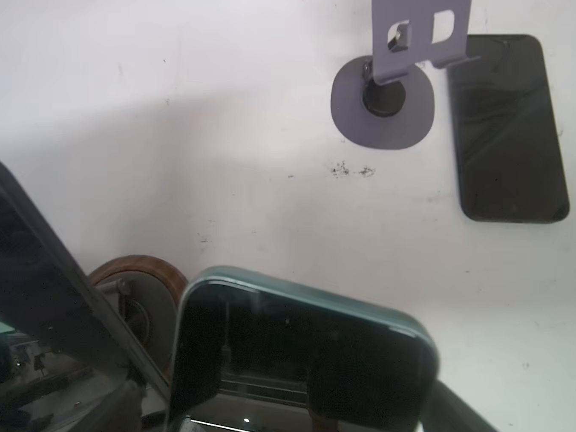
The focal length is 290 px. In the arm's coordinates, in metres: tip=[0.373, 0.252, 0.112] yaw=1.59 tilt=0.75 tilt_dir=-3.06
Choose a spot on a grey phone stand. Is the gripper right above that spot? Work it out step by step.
Grey phone stand: at (382, 99)
Where the gripper would land: (280, 395)
Error right in the image ~ 0.076 m
Error up in the image ~ 0.179 m
Image right, in the arm's axes = (cos(yaw), sin(yaw)) = (cos(1.59), sin(1.59)) = (-0.019, 1.000)
Image up, in the arm's axes = (-sin(yaw), cos(yaw)) = (-1.000, -0.019)
Move = error right * image right + error up * image up = 0.076 * (-0.019, 1.000) + 0.179 * (-1.000, -0.019) = (-0.180, 0.073) m
New position = tip + move = (0.373, 0.252) + (-0.180, 0.073) = (0.193, 0.325) m
Length of the move = sqrt((-0.180)**2 + 0.073**2) = 0.194 m
Lined up (within 0.02 m)? 0.194 >= 0.02, so no
